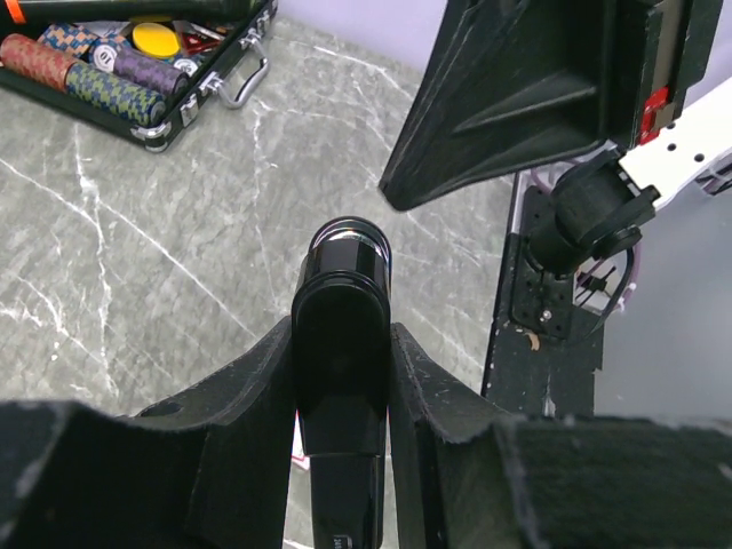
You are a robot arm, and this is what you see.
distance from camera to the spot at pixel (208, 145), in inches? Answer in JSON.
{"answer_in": 19}
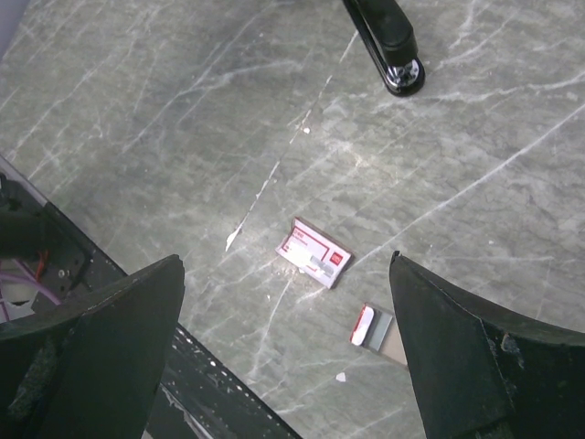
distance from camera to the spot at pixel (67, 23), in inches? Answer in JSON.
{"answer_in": 20}
